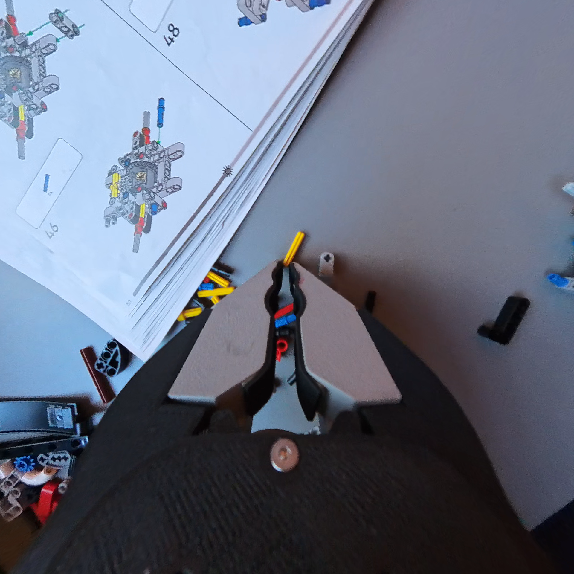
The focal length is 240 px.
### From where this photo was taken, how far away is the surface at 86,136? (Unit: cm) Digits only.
14.0

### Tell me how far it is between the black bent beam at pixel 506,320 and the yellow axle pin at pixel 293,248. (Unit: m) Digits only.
0.140

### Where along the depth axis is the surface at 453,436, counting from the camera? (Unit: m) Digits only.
0.057

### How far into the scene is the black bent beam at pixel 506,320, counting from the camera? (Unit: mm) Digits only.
150

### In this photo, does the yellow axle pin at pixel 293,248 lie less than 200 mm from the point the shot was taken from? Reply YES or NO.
YES

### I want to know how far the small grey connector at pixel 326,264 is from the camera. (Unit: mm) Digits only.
147

